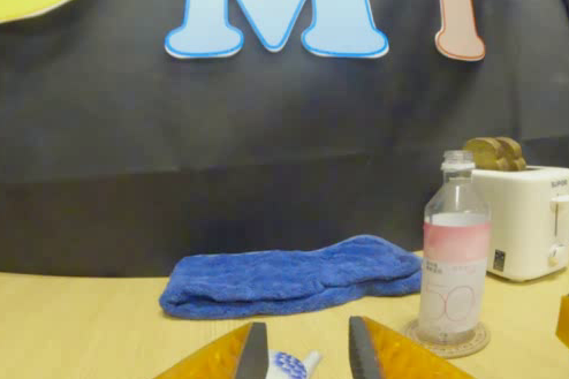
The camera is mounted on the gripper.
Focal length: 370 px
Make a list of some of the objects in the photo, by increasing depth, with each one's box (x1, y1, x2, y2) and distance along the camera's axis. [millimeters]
- clear plastic bottle: [418, 151, 491, 346], 291 mm
- blue towel: [160, 235, 422, 319], 442 mm

